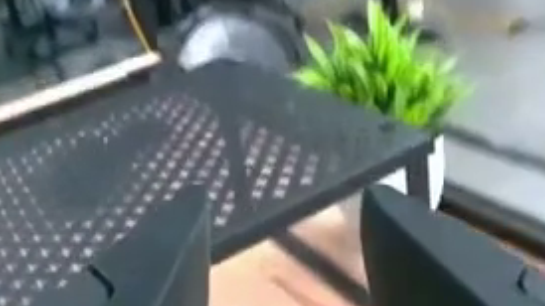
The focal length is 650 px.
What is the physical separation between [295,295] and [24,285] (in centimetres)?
21.7

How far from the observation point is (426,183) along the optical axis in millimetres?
346

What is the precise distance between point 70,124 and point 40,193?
0.094 meters

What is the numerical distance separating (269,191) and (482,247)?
0.752ft

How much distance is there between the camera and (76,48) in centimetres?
350.0

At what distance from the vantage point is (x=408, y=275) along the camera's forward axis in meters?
0.086

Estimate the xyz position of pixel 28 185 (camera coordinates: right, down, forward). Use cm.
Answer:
(-13.7, 1.8, 35.6)

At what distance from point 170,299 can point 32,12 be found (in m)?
3.717

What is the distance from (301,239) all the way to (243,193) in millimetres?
202

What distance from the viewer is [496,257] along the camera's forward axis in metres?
0.079

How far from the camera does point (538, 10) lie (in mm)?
3539

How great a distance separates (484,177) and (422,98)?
6.125 feet

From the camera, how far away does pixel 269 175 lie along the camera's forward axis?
0.323 metres

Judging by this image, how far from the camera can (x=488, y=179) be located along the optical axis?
2191 millimetres

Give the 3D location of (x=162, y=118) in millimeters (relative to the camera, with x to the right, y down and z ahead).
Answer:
(-71, -23, 411)

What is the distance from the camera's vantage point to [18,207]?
1.097 ft

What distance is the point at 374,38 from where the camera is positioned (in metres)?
0.453

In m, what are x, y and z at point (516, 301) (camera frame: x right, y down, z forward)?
(0.024, 0.015, 0.068)
